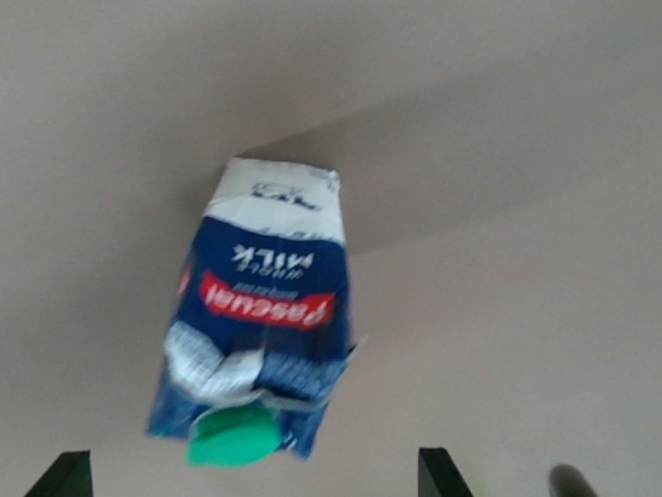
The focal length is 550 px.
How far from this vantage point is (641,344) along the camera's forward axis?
0.446m

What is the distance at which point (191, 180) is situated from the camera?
367mm

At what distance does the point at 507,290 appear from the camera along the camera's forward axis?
0.418 meters

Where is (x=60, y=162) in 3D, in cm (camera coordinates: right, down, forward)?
(-18.1, -5.8, 35.7)

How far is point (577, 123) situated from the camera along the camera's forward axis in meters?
0.361

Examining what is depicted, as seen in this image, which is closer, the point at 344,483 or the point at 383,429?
the point at 383,429

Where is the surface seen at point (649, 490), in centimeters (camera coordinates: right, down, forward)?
(29.5, 22.5, 52.7)

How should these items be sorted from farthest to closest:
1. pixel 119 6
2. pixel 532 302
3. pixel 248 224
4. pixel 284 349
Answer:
pixel 532 302
pixel 119 6
pixel 248 224
pixel 284 349

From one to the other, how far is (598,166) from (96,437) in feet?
1.490

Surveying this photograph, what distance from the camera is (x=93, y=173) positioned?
14.23 inches

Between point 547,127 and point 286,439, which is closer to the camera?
point 286,439

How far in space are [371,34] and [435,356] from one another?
248 millimetres

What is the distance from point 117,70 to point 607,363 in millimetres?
424

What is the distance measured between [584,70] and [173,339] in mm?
295

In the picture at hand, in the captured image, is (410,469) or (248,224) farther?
(410,469)

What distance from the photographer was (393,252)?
399 mm

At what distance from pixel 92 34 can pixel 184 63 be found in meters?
0.057

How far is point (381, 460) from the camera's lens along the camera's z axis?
0.498 metres

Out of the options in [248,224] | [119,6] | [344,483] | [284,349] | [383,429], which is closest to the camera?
[284,349]

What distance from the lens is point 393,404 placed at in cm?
46.7

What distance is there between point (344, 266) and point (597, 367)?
0.299 meters

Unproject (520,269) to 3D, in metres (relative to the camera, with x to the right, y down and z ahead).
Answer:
(0.136, 0.015, 0.410)

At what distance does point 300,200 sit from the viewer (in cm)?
30.1
